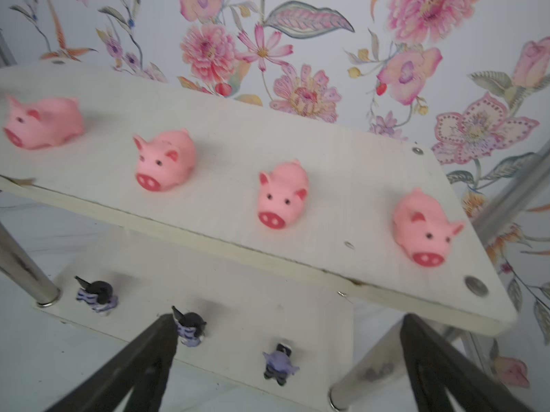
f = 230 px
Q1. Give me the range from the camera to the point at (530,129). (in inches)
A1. 15.9 inches

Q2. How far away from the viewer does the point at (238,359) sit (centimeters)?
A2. 35.2 centimeters

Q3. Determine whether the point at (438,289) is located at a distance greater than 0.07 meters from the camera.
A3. Yes

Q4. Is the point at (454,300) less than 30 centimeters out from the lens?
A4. Yes

